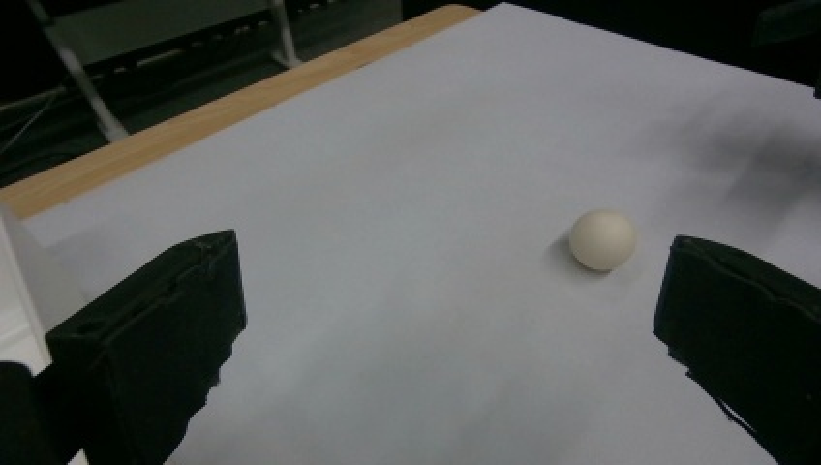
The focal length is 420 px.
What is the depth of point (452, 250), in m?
0.296
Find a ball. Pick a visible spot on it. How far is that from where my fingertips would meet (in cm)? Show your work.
Where the fingertips would meet: pixel (446, 260), depth ≈ 11.4 cm
Ball: pixel (601, 239), depth ≈ 26.0 cm
Forward = object depth − fingertip depth = 26.0 − 11.4 = 14.6 cm
Right of the fingertips ≈ 10.9 cm
Down from the fingertips ≈ -0.3 cm
Total distance = √(forward² + right² + down²) = √(14.6² + 10.9² + (-0.3)²) = 18.2 cm
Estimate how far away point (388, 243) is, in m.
0.303
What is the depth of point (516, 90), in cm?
45.0
